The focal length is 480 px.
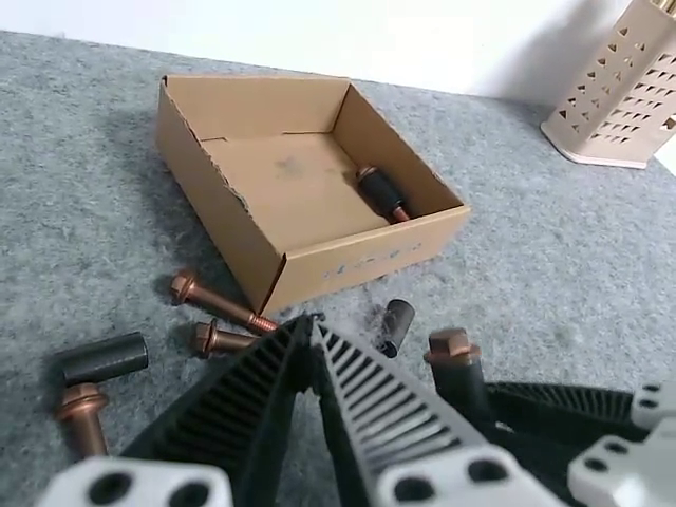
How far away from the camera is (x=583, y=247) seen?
0.423 m

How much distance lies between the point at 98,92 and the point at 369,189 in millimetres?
208

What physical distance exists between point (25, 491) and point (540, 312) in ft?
1.042

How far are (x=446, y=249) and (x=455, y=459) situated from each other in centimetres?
29.3

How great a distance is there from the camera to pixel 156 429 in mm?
89

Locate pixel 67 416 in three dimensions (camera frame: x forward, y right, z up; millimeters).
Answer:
(195, -110, -67)

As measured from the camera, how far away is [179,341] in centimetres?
24.2

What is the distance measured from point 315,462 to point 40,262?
0.559ft

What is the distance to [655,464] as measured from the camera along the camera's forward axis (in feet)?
0.373

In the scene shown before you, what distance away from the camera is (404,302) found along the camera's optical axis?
0.952ft

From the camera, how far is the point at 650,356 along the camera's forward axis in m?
0.352

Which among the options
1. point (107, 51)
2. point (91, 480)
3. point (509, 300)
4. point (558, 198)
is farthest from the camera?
point (558, 198)

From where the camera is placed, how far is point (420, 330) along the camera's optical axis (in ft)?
0.984

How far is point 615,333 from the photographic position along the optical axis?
0.358m

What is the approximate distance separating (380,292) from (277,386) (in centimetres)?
21.1

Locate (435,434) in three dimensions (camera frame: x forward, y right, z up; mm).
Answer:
(86, 18, -33)

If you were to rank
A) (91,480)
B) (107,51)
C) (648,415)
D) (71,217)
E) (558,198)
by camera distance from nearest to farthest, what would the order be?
(91,480) → (648,415) → (71,217) → (107,51) → (558,198)

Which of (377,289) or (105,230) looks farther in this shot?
(377,289)

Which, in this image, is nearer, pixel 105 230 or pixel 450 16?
pixel 105 230

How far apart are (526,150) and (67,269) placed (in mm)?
451

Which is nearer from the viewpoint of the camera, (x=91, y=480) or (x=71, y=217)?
(x=91, y=480)

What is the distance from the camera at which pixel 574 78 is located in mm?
595

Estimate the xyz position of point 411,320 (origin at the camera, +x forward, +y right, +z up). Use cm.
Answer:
(28.9, 4.5, -4.1)
